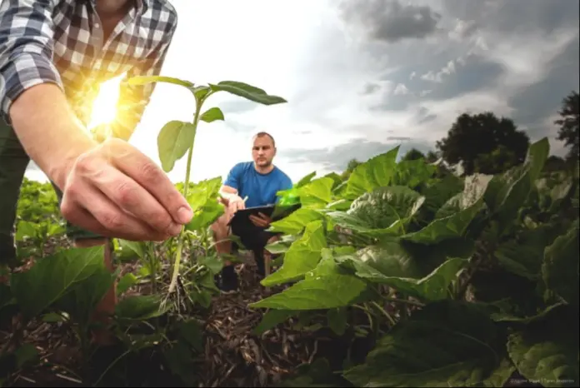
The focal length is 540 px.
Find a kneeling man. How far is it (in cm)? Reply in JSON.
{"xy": [245, 196], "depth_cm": 335.1}
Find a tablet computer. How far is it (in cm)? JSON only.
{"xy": [265, 210], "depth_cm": 220.1}
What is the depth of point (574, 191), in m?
1.530
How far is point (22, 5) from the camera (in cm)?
132.8
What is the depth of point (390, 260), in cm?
116.7
